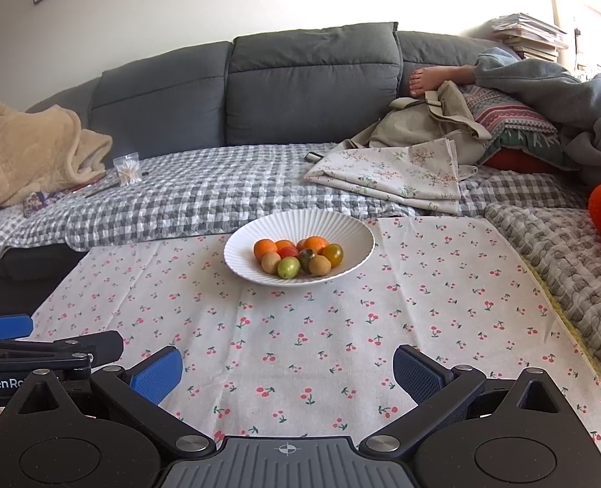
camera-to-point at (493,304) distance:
36.2 centimetres.
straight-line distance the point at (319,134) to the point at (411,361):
96.8 centimetres.
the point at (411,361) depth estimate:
11.0 centimetres.
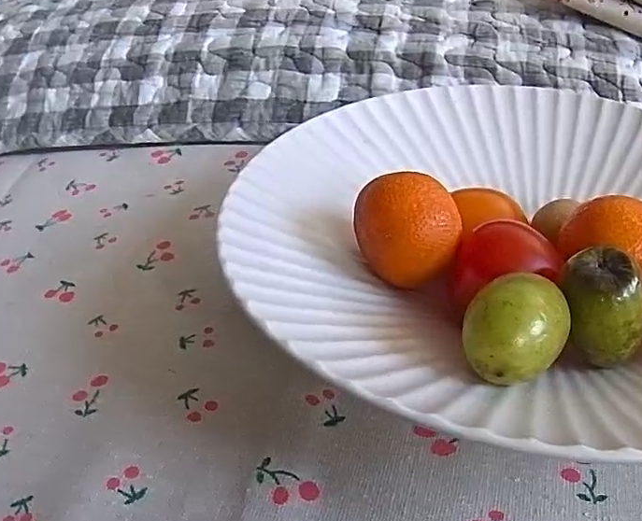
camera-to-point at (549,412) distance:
16.0 centimetres.
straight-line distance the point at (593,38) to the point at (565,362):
23.1 centimetres.
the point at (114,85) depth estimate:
38.0 centimetres.
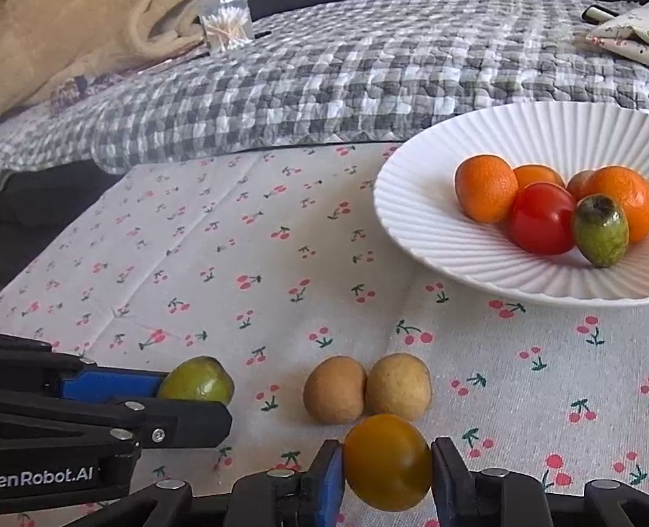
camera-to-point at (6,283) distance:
111.8 centimetres.
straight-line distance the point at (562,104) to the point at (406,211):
16.4 centimetres.
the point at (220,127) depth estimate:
49.0 centimetres.
